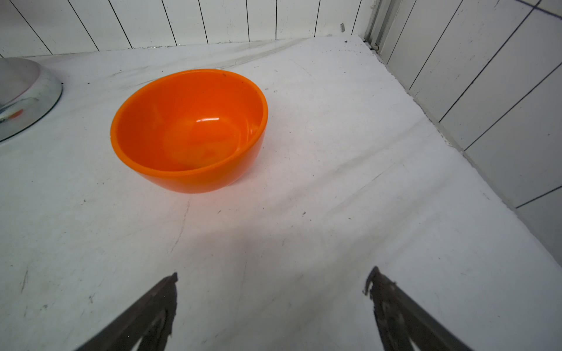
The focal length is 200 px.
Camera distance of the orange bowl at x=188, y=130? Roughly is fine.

Estimated at 187 millimeters.

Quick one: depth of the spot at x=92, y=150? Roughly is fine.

Maybe 199 millimeters.

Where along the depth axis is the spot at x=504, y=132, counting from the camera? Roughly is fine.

Around 220 millimeters.

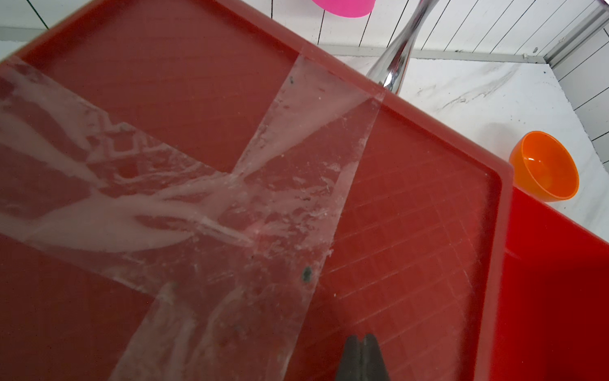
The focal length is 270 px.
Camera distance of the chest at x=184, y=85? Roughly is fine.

Estimated at 123 millimeters.

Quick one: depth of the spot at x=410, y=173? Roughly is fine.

Maybe 118 millimeters.

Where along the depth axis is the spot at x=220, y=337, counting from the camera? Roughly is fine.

Around 87 millimeters.

